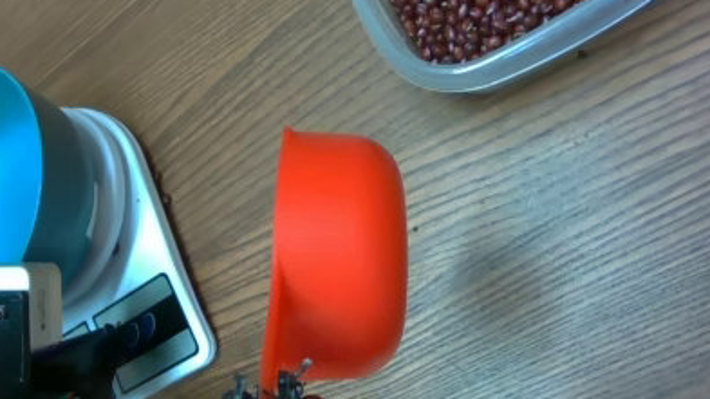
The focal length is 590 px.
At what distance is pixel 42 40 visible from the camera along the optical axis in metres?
0.470

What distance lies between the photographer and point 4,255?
1.275ft

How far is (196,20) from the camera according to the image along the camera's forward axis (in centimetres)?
41.2

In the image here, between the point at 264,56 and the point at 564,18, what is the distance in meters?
0.200

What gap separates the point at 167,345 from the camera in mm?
353

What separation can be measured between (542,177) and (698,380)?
0.369 feet

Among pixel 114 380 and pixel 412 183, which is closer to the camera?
pixel 412 183

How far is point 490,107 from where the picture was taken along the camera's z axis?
327mm

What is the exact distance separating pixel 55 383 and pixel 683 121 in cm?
32.6

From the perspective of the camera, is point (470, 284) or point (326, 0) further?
point (326, 0)

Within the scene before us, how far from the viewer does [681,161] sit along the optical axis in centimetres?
29.0

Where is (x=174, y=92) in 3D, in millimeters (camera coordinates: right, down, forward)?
(-129, -76, 408)

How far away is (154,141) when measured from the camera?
40.7 centimetres

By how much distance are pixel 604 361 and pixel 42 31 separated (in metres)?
0.477

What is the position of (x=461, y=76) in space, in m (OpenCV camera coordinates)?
(0.045, -0.053, 0.260)

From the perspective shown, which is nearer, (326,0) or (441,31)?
(441,31)

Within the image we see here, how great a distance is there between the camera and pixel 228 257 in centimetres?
36.8
